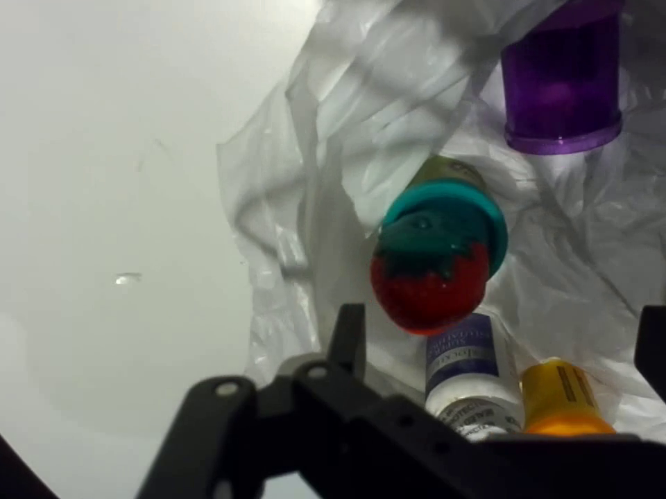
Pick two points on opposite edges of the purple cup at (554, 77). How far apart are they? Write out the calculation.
True size ≈ 4.2 cm
Edge pixels: (503, 77), (618, 77)
Size in pixels = 618 − 503 = 115 px
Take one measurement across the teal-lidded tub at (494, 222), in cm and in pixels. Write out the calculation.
True size ≈ 4.7 cm
Edge pixels: (383, 219), (490, 277)
Size in pixels = √((490 − 383)² + (277 − 219)²) = 122 px
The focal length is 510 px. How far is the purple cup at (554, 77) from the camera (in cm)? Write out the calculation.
Depth = focal length × true size ÷ size in pixels = 510 × 4.2 ÷ 115 = 18.6 cm
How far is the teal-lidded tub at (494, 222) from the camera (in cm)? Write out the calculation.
Depth = focal length × true size ÷ size in pixels = 510 × 4.7 ÷ 122 = 19.6 cm
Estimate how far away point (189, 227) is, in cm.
27.1
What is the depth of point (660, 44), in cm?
20.3
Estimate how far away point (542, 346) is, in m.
0.274
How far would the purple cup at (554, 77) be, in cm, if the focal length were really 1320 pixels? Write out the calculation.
Depth = focal length × true size ÷ size in pixels = 1320 × 4.2 ÷ 115 = 48.2 cm
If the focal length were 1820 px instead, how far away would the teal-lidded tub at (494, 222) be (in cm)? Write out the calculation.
Depth = focal length × true size ÷ size in pixels = 1820 × 4.7 ÷ 122 = 70.1 cm
